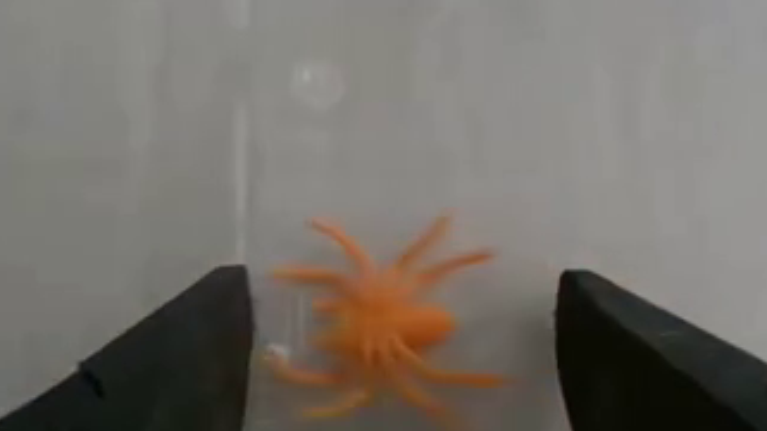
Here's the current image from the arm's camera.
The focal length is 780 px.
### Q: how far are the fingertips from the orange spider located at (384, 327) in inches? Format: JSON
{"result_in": 0.2}

